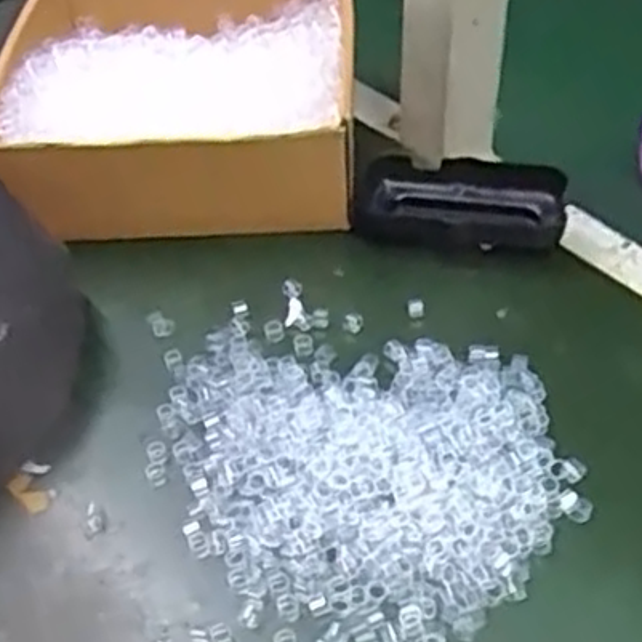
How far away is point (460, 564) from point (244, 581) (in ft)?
0.29

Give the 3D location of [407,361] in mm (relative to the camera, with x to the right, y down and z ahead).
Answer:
(40, 19, 466)

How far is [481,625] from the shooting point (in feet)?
1.26

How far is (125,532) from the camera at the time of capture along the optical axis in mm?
425

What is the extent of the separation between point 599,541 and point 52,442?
0.25 m

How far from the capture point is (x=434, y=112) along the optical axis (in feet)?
1.87

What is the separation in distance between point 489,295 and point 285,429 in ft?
0.45

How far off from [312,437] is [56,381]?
0.418 ft

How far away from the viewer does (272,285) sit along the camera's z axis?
52.2cm

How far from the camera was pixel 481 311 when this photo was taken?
504 mm

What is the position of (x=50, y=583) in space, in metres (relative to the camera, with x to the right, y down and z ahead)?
(-0.115, 0.112, 0.410)

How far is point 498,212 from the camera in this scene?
1.761ft

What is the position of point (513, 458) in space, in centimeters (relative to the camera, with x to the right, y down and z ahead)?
(8.2, 5.9, 42.7)

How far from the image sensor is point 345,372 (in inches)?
18.70

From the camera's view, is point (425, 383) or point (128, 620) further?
point (425, 383)

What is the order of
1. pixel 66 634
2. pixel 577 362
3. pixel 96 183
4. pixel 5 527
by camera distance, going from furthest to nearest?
pixel 96 183 > pixel 577 362 > pixel 5 527 > pixel 66 634

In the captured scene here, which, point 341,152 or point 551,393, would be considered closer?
point 551,393

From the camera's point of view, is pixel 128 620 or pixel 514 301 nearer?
pixel 128 620

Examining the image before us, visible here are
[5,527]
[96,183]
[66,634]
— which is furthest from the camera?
[96,183]

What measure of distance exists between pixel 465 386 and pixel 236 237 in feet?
0.56

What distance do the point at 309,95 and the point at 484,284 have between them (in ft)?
0.46

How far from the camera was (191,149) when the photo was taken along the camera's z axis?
0.51m

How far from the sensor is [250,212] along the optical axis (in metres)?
0.54
